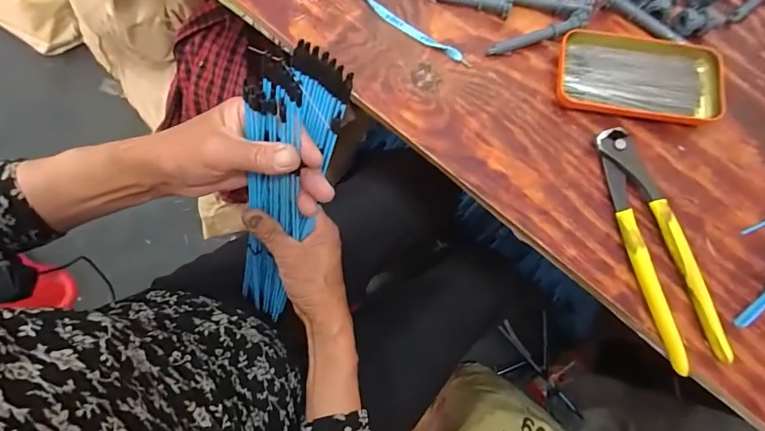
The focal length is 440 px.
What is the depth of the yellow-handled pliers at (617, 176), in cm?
36.0
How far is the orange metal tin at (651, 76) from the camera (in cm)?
39.7
